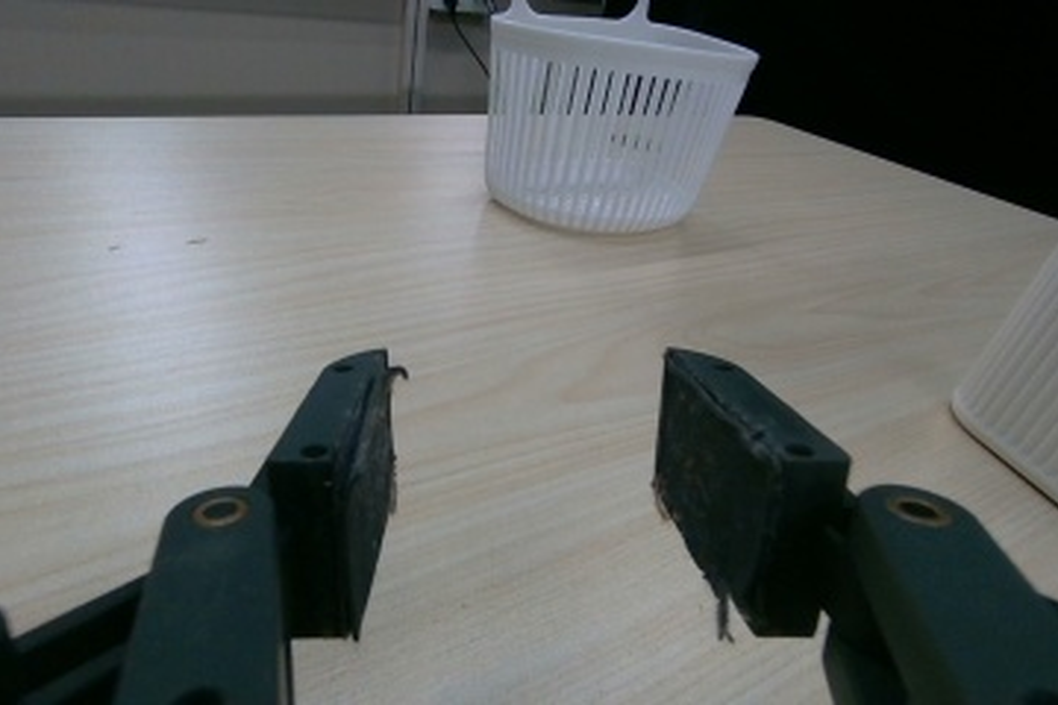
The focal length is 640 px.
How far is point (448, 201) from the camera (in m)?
0.35
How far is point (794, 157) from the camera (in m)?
0.56
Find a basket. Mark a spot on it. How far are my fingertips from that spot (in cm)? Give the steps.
Where the fingertips would meet: at (534, 389), depth ≈ 11.2 cm
Basket: at (615, 121), depth ≈ 30.3 cm
Forward = object depth − fingertip depth = 30.3 − 11.2 = 19.1 cm
Right of the fingertips ≈ 5.7 cm
Down from the fingertips ≈ -11.6 cm
Distance = √(forward² + right² + down²) = √(19.1² + 5.7² + (-11.6)²) = 23.1 cm
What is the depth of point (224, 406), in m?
0.19
